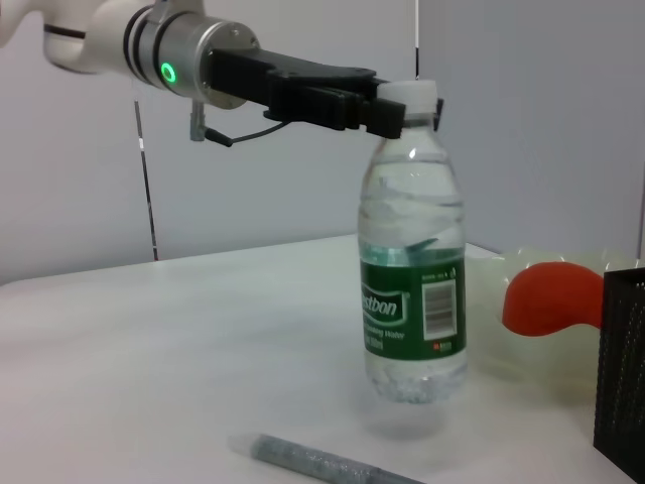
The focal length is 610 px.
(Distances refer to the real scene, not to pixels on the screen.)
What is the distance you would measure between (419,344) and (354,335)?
21.2 centimetres

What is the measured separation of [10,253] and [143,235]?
0.16m

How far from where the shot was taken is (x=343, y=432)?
0.40 m

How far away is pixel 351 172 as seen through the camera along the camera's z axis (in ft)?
3.01

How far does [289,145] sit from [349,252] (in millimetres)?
181

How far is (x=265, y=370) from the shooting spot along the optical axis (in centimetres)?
49.0

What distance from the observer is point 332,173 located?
2.984 feet

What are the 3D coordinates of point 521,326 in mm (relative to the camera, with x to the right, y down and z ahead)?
(151, 65, 482)

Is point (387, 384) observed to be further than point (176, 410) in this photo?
No

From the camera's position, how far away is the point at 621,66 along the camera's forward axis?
584mm

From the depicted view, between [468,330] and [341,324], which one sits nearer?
[468,330]

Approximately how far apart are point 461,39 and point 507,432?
1.861 ft

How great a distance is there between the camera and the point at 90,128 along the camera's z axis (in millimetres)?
794

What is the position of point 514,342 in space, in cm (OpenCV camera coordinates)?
(13.3, 7.1, 44.0)

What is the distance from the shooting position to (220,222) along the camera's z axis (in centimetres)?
87.8

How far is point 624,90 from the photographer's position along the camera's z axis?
1.918 feet

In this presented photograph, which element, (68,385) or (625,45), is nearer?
(68,385)
